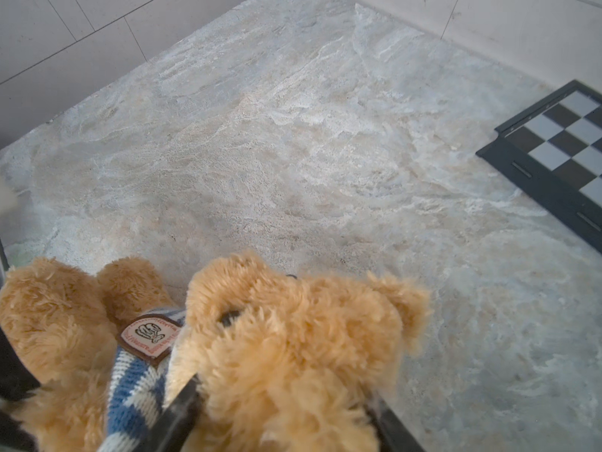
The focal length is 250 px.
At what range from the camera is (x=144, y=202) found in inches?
13.13

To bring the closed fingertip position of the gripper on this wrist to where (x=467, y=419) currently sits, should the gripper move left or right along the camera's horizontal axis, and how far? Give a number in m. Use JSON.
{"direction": "right", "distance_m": 0.155}

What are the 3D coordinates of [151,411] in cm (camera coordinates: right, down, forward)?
(-6.2, 7.1, 9.3)

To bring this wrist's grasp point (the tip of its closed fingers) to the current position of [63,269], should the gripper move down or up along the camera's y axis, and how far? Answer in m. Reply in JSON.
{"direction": "up", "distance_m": 0.032}

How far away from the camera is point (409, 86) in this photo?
0.420 meters

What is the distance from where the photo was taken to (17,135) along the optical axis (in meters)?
0.442

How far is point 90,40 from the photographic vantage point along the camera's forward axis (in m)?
0.458

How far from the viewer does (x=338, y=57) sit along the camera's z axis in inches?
18.13

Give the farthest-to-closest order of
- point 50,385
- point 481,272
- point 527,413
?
point 481,272 → point 527,413 → point 50,385

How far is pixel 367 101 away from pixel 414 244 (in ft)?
0.738

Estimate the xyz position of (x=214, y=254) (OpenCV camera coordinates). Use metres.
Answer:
(-0.107, 0.033, 0.297)

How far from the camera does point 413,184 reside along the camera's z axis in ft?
1.115

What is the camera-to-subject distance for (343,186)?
0.339m

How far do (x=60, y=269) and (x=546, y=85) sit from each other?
23.50 inches

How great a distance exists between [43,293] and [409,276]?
30.3 cm

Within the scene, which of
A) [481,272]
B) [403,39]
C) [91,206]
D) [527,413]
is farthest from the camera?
[403,39]

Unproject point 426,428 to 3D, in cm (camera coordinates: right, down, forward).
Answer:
(10.8, 16.5, 22.4)

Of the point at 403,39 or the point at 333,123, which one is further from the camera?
the point at 403,39

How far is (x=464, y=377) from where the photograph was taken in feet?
0.796

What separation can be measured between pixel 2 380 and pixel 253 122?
0.378 m

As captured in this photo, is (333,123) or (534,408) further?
(333,123)

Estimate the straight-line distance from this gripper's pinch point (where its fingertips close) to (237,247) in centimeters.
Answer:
22.4

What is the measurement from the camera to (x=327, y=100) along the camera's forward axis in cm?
41.3

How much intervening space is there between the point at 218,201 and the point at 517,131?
0.361 m

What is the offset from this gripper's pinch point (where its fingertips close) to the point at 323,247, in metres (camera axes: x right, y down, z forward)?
(0.036, -0.032, 0.212)

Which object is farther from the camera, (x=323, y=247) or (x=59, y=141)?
(x=59, y=141)

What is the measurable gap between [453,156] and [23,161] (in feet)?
2.136
